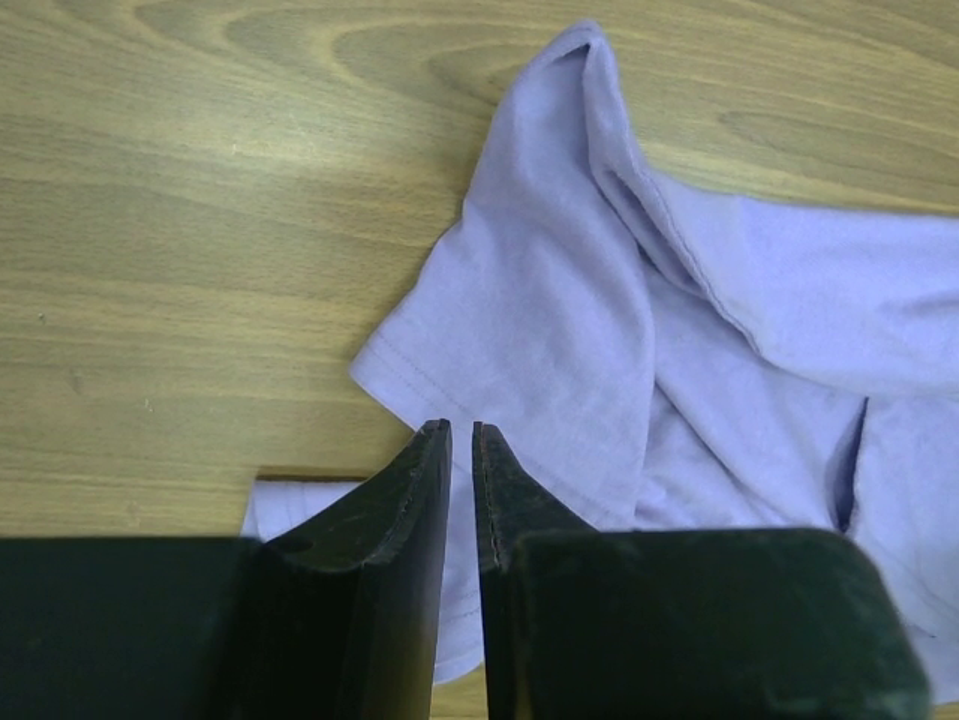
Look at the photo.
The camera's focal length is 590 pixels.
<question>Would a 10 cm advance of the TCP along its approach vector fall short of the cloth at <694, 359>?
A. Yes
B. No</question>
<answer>B. No</answer>
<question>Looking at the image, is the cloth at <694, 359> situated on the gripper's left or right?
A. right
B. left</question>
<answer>A. right</answer>
